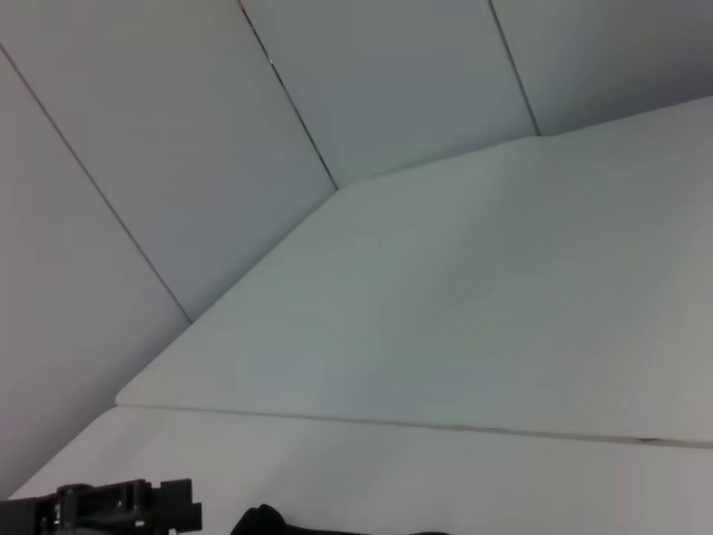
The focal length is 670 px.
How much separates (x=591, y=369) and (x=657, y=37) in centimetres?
51.2

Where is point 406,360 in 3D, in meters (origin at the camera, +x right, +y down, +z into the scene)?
(0.041, 0.087, 0.644)

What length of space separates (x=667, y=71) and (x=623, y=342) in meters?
0.478

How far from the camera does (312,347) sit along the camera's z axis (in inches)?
30.07

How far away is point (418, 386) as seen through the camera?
0.599 meters

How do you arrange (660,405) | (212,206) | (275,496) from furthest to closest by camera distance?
(212,206)
(275,496)
(660,405)

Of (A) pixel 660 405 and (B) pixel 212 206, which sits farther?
(B) pixel 212 206

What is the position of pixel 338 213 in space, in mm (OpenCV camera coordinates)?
(-43, -95, 1140)

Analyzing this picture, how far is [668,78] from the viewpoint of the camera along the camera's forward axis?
33.38 inches

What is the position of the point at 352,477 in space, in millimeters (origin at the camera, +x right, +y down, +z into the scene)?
(-8, 164, 534)

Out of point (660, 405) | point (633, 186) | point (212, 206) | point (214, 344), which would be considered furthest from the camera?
point (212, 206)

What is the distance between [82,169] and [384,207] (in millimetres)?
437

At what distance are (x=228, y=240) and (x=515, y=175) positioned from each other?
47.4 centimetres

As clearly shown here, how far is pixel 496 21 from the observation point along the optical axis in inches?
35.99

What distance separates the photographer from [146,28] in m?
1.001

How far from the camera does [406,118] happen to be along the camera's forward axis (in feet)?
3.559

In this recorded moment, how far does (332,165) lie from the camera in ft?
4.031

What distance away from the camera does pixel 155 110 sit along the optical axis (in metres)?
1.012

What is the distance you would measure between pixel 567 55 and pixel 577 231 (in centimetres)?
31.6

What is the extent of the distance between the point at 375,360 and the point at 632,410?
27.4cm

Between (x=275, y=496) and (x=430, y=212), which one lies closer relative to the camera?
(x=275, y=496)

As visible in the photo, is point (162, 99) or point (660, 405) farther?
point (162, 99)

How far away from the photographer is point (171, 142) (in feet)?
3.381
